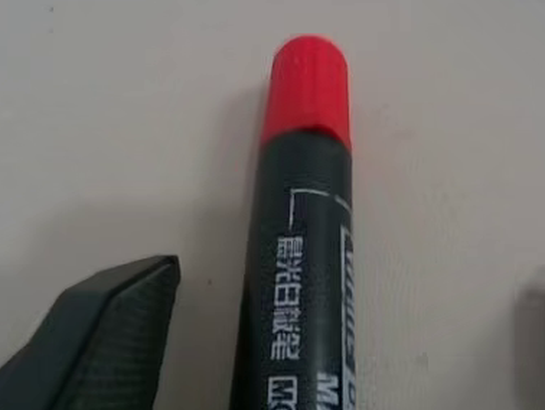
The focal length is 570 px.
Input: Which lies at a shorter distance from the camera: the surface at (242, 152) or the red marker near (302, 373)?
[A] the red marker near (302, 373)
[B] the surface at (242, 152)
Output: [A] the red marker near (302, 373)
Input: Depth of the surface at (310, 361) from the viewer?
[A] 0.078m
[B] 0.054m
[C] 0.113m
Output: [A] 0.078m
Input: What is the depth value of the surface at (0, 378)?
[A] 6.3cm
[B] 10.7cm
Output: [A] 6.3cm
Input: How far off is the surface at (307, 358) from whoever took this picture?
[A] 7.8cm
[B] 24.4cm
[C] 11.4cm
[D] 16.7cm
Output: [A] 7.8cm
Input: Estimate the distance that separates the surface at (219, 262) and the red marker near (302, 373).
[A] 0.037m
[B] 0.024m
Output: [A] 0.037m
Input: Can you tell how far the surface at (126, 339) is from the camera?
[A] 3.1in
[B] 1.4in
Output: [A] 3.1in
